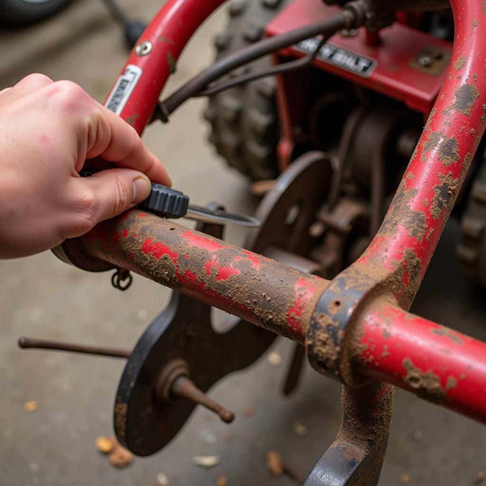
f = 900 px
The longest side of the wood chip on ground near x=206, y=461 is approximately 3.1 cm.
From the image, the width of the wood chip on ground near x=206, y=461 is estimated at 1.3 cm.
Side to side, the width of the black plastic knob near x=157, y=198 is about 2.2 cm.
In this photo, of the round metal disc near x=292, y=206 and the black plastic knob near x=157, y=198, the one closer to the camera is the black plastic knob.
